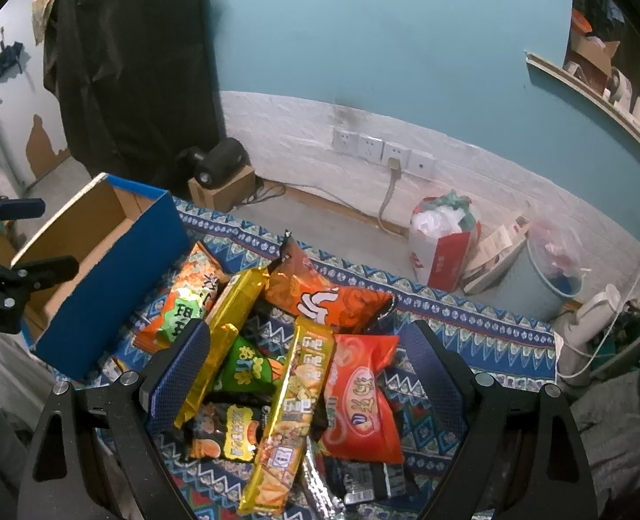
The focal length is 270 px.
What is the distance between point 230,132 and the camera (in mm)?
1001

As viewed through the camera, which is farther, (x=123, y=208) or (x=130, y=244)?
(x=123, y=208)

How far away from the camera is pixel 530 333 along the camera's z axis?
12.20 inches

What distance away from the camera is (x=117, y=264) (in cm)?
28.3

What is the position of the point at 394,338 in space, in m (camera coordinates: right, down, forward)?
(0.077, 0.081, 0.264)

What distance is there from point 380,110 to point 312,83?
23.0 centimetres

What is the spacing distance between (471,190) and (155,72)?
1.06 meters

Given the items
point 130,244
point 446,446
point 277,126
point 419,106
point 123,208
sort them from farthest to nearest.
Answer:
point 277,126, point 419,106, point 123,208, point 130,244, point 446,446

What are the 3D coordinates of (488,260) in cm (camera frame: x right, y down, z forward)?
(50.7, 0.6, 70.2)

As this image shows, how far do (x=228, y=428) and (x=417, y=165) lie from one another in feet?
2.63

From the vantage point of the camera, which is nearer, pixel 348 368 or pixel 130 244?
pixel 348 368

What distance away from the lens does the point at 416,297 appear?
36.2cm

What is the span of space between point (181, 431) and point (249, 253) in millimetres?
274

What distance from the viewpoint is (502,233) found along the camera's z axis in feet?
2.21

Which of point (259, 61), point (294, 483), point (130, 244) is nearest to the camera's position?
point (294, 483)

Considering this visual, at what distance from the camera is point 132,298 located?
325 mm

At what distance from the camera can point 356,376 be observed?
0.806 ft

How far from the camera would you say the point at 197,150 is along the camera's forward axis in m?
0.91

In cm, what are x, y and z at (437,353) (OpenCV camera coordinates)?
(4.1, 3.3, 8.4)

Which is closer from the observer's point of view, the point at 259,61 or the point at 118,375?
the point at 118,375

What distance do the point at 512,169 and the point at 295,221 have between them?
2.519ft

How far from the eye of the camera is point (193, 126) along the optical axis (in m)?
0.85

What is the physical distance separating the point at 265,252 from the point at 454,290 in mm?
663
